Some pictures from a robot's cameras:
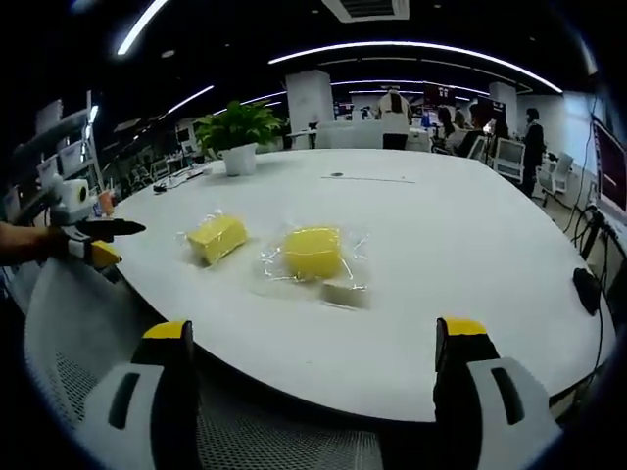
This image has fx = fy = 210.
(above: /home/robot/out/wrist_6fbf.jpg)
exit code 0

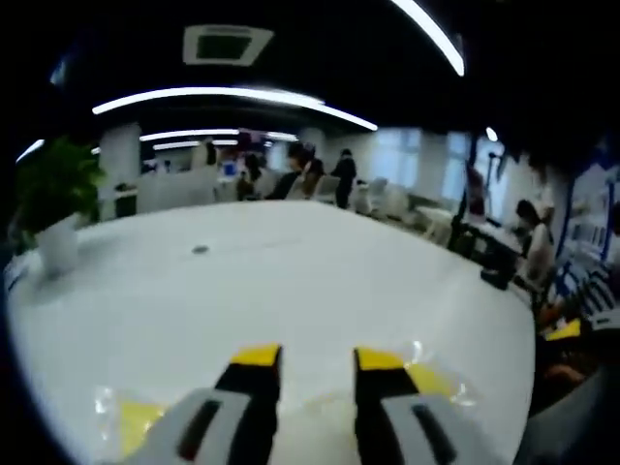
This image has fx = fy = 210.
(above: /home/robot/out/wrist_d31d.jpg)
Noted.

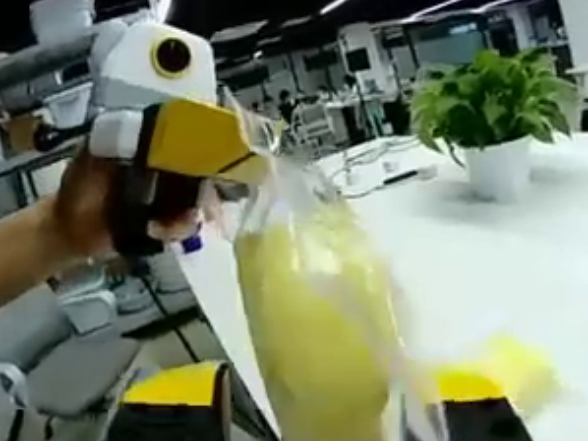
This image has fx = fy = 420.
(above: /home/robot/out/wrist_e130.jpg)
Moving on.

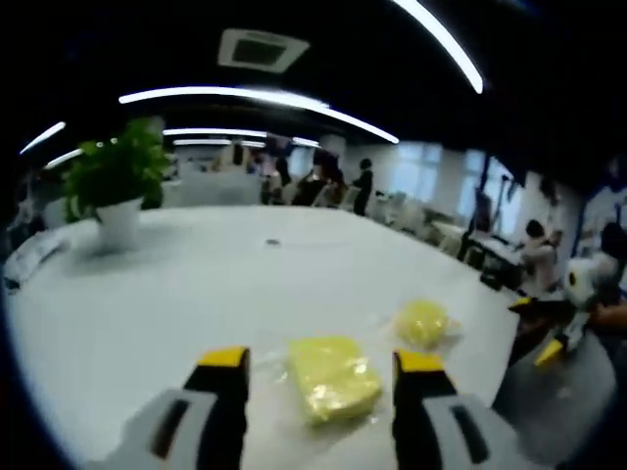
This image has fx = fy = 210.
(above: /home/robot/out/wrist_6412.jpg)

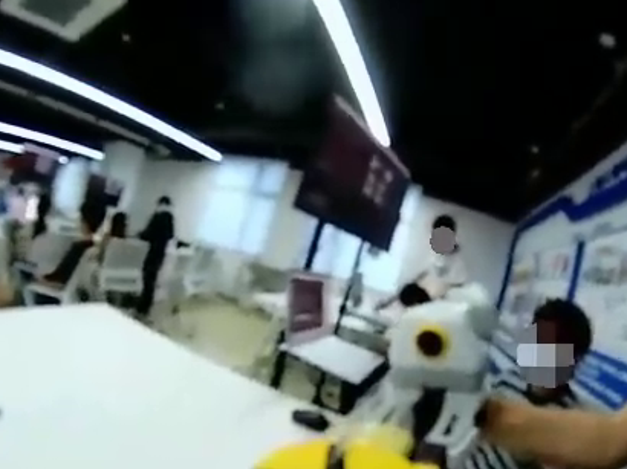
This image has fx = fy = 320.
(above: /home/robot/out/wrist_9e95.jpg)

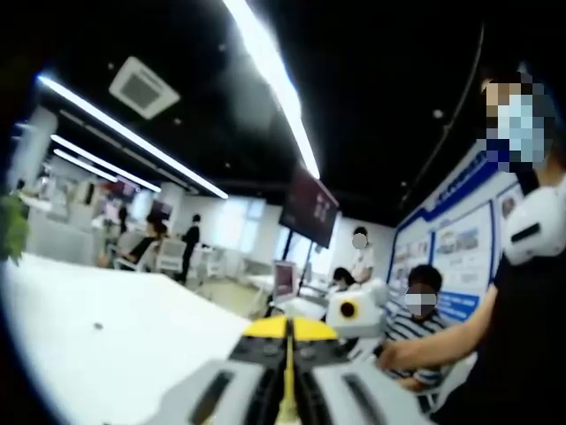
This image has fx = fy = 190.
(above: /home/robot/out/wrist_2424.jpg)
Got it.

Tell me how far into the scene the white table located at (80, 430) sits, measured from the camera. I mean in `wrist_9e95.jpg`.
38.6 cm
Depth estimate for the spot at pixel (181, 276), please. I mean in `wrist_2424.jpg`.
301.7 cm
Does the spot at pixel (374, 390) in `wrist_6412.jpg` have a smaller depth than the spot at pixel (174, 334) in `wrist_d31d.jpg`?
yes
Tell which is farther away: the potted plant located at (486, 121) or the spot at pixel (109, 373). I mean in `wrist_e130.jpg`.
the spot at pixel (109, 373)
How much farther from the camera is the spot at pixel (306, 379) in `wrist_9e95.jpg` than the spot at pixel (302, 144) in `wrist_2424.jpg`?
37.3 cm
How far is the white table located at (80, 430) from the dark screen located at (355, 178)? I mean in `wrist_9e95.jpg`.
98.2 cm
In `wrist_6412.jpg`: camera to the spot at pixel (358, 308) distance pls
33.9 cm
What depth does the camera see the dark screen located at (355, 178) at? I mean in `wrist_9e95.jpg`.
100.4 cm
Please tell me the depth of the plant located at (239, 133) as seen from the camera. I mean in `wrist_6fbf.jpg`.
71.8 cm
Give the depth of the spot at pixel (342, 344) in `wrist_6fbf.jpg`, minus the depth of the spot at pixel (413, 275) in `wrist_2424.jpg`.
-60.4 cm
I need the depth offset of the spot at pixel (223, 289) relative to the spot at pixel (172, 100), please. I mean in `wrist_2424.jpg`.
220.5 cm
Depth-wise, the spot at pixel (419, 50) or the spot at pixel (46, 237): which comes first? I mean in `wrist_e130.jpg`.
the spot at pixel (46, 237)
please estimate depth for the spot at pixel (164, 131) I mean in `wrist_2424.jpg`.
263.5 cm
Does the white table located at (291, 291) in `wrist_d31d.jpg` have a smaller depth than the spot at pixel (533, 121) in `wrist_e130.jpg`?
yes
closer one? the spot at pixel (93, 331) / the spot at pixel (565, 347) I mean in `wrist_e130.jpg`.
the spot at pixel (565, 347)
